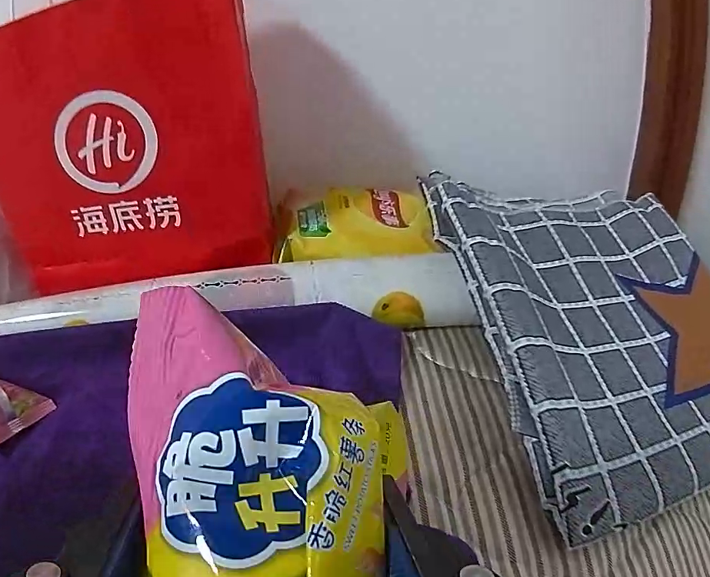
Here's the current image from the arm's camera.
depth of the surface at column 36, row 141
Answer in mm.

293

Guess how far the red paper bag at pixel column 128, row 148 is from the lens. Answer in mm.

311

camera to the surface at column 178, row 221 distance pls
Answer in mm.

350

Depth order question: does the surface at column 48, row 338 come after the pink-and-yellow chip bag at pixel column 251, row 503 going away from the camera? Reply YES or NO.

YES.

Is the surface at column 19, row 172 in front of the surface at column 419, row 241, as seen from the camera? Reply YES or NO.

YES.

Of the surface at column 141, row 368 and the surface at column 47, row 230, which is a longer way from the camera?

surface at column 47, row 230

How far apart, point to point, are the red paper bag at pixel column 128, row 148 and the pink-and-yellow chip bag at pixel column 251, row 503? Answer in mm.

310

